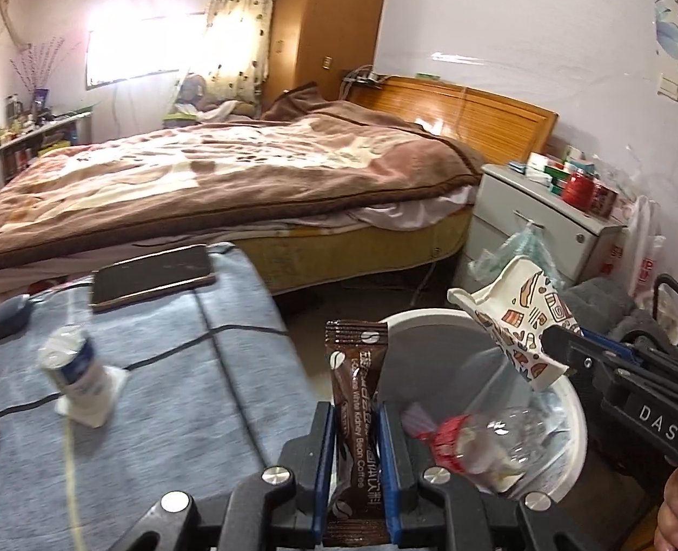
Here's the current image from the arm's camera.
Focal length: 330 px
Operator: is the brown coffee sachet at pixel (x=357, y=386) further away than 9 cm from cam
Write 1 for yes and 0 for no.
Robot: 1
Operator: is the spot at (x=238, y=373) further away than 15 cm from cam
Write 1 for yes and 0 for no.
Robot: 1
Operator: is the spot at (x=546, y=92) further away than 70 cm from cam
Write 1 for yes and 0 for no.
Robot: 1
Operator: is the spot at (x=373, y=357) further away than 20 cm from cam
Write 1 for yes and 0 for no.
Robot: 0
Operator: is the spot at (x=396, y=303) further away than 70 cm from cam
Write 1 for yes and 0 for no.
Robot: 1
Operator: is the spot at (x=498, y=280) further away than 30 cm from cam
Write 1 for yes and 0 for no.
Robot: 0
